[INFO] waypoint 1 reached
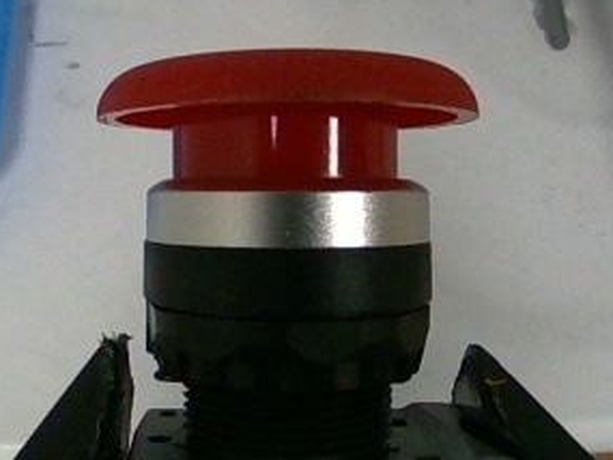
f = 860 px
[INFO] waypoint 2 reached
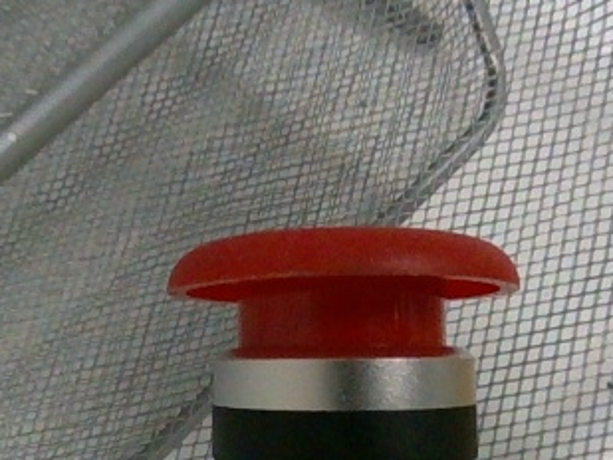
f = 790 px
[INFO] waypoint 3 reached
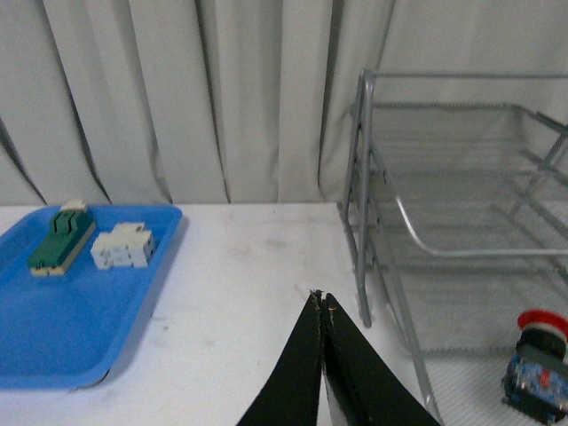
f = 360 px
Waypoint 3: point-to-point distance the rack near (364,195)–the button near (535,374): 252mm.
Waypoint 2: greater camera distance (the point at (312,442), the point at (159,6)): The point at (159,6).
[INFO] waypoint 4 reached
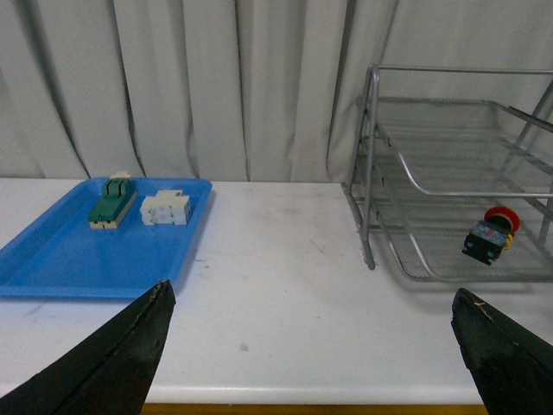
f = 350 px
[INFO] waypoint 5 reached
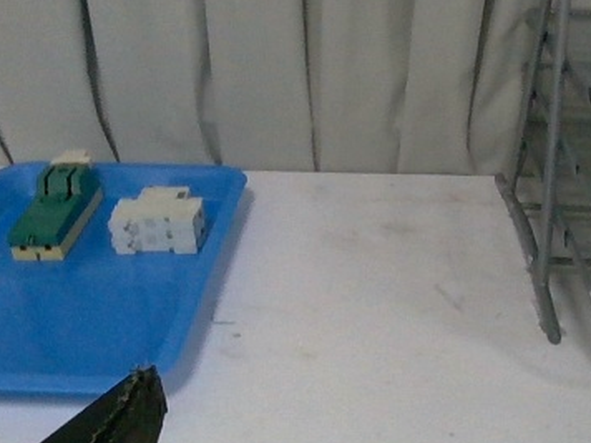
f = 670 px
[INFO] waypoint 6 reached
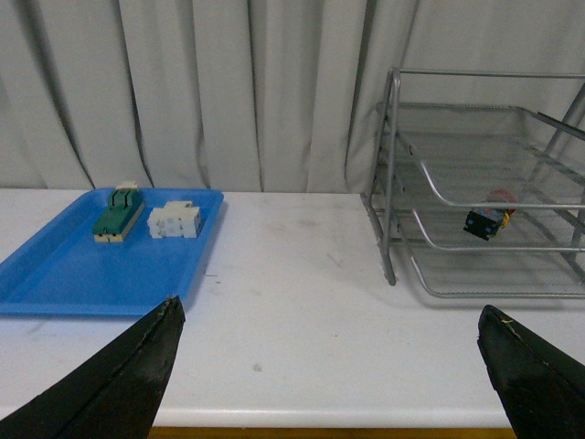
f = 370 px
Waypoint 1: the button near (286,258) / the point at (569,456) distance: 32mm.
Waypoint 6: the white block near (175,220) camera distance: 592mm.
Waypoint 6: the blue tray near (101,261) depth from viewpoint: 547mm.
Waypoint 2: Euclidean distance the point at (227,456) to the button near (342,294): 21mm.
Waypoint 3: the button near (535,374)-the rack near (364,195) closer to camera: The button.
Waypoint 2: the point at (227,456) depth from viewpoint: 82mm.
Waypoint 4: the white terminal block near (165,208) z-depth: 593mm.
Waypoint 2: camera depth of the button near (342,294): 81mm.
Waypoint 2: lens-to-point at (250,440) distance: 80mm.
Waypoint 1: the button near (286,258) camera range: 77mm.
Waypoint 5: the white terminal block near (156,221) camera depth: 606mm.
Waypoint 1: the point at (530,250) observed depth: 396mm.
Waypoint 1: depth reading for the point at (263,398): 78mm.
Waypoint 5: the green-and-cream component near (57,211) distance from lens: 637mm.
